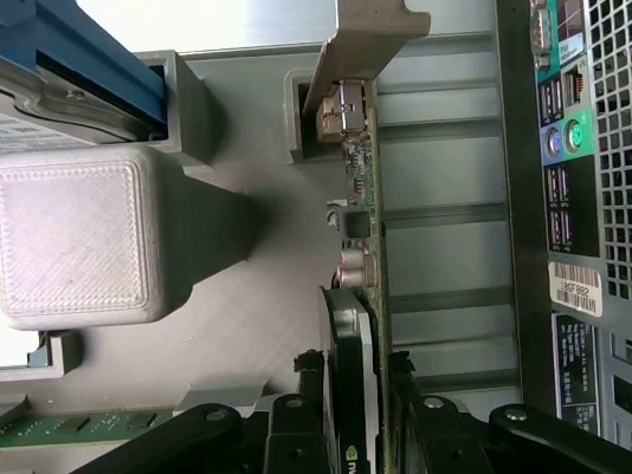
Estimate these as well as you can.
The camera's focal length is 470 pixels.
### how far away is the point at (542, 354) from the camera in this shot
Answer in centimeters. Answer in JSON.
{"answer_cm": 20.2}

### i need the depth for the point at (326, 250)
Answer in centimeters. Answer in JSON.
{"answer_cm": 21.3}

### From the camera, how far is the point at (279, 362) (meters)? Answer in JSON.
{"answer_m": 0.215}

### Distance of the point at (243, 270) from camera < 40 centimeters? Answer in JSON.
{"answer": true}

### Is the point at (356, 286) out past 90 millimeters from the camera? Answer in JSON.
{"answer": true}

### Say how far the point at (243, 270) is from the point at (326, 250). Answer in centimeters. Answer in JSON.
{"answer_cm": 3.9}

